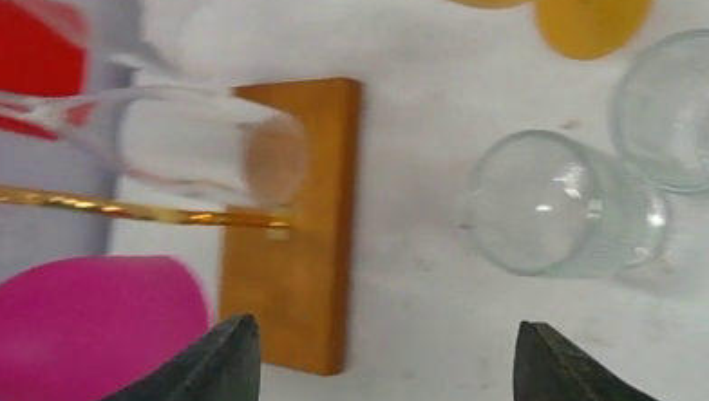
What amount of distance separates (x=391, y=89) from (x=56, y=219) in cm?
36.3

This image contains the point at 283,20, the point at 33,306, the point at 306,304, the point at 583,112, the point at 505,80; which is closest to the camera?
the point at 33,306

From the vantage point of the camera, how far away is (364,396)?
55.2 centimetres

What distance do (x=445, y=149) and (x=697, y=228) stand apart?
173mm

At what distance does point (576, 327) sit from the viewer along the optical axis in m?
0.454

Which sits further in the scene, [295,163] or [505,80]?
[295,163]

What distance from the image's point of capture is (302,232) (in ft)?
1.883

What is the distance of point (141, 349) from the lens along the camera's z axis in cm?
36.8

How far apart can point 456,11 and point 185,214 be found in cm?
22.2

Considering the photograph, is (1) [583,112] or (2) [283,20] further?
(2) [283,20]

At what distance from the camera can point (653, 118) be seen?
12.70 inches

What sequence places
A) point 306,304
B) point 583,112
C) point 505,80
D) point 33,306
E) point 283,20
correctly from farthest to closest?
point 283,20 → point 306,304 → point 505,80 → point 583,112 → point 33,306

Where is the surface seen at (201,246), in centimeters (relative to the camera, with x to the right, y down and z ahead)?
(-12.8, 4.0, 67.5)

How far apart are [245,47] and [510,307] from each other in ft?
1.051

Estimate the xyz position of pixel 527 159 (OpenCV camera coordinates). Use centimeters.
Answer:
(8.0, -1.9, 36.0)

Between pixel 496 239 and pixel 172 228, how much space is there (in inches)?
16.03

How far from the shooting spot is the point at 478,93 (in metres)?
0.511

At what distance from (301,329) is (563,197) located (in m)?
0.276

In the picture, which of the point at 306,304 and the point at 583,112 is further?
the point at 306,304

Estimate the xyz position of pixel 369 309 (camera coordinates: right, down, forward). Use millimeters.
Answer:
(12, 78, 555)

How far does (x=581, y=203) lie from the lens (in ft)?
1.115

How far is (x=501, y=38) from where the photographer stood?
50.3cm

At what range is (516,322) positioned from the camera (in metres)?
0.480
